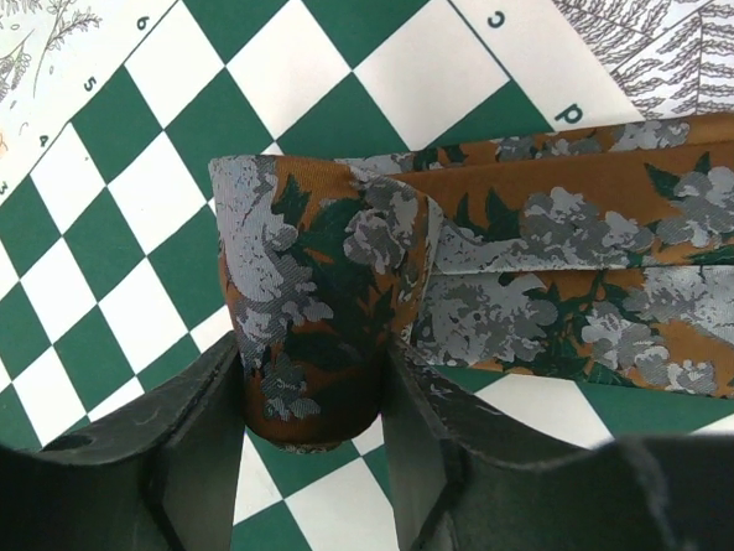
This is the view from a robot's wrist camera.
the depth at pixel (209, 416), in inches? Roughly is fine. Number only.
4
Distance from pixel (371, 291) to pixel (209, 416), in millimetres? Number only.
43
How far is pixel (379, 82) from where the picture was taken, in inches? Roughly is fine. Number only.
7
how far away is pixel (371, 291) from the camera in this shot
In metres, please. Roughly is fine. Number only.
0.12
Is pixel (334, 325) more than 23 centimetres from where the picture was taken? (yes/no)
no
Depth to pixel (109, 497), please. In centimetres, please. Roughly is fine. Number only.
5
